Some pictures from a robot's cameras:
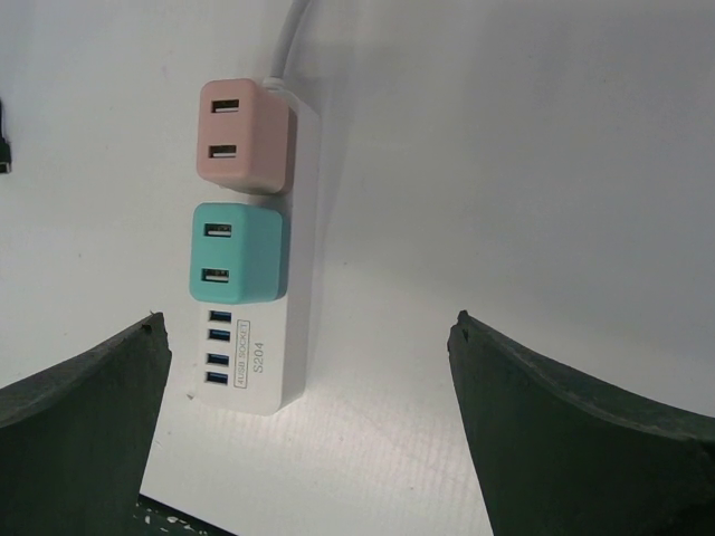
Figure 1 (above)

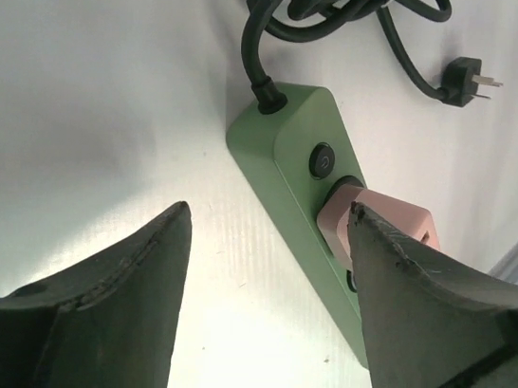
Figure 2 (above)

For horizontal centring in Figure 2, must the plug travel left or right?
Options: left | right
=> left
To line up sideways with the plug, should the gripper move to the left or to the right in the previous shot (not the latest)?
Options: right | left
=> left
